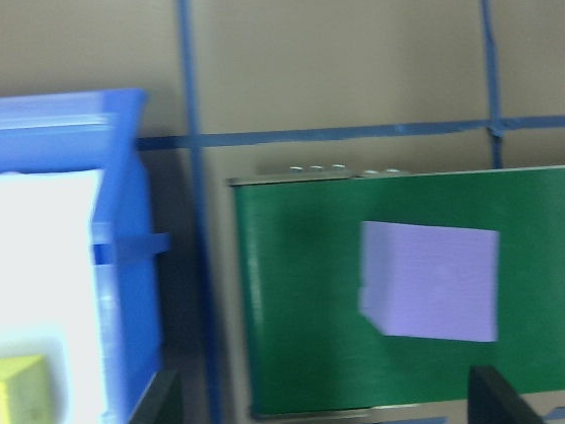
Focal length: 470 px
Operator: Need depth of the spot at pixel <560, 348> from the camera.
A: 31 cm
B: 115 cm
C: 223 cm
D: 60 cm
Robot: A
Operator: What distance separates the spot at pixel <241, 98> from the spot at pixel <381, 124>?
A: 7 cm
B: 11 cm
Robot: B
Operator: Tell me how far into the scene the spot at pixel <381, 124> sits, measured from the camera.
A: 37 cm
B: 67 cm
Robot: A
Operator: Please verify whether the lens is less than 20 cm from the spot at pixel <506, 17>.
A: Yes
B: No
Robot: B
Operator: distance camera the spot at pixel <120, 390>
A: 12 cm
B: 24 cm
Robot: B
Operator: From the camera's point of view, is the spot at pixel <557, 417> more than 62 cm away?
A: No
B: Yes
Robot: A
